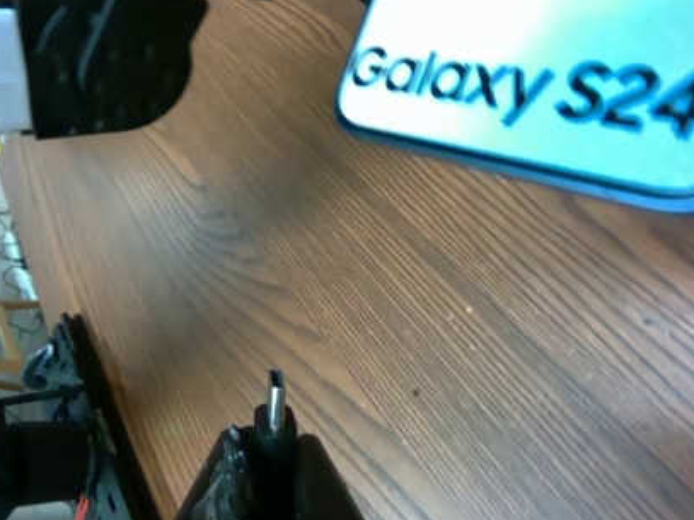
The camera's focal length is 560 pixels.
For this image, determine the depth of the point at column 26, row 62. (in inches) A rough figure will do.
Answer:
7 in.
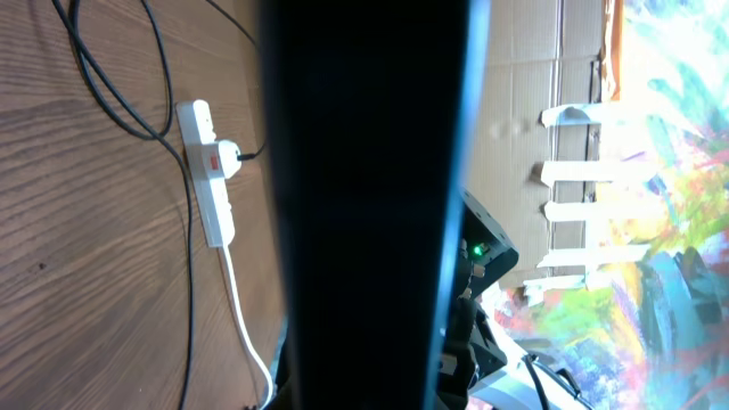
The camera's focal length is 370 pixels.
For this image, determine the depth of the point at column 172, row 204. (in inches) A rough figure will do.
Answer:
17 in.
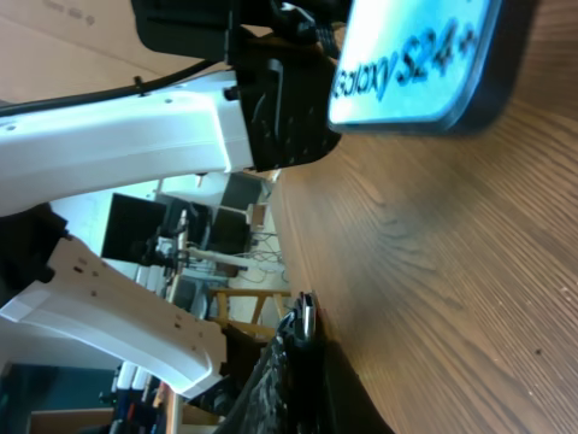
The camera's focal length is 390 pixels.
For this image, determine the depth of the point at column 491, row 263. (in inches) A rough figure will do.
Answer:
12 in.
